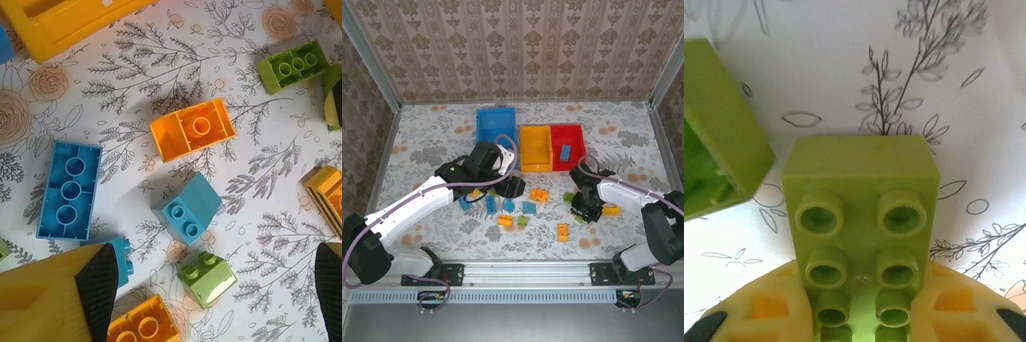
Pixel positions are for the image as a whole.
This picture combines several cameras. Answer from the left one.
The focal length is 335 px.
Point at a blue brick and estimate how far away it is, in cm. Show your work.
Pixel: (187, 209)
Opposite edges: (176, 191), (206, 228)
Size in pixels = √((206 - 176)² + (228 - 191)²) = 48 px
Physical size ≈ 3.3 cm
Distance from the camera = focal length × physical size / size in pixels = 335 × 3.3 / 48 = 23.0 cm
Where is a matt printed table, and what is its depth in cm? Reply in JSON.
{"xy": [276, 153], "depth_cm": 30.6}
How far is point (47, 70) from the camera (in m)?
0.250
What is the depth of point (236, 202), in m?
0.284
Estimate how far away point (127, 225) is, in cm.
25.0
